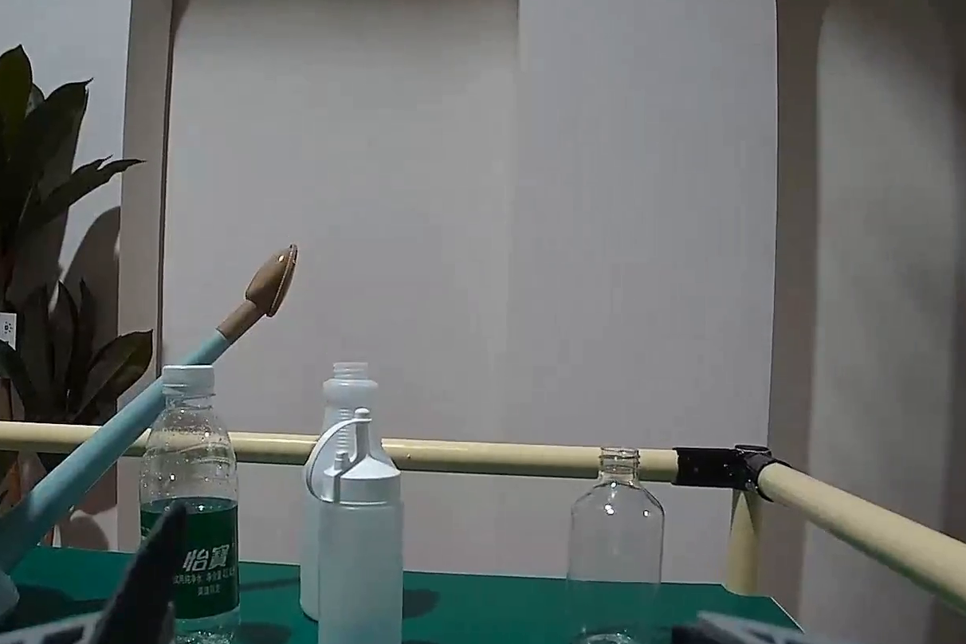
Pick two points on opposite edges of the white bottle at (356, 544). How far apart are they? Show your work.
True size ~ 4.9 cm
Edges: (319, 547), (402, 541)
Size in the image = sqrt((402 - 319)**2 + (547 - 541)**2) = 83 px
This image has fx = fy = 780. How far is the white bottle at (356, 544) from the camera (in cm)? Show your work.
Depth = focal length * true size / size in the image = 780 * 4.9 / 83 = 46.0 cm
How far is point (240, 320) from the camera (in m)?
0.597
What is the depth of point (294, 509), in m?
1.721
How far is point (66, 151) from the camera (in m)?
1.529
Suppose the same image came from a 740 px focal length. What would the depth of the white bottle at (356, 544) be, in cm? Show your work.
Depth = focal length * true size / size in the image = 740 * 4.9 / 83 = 43.7 cm
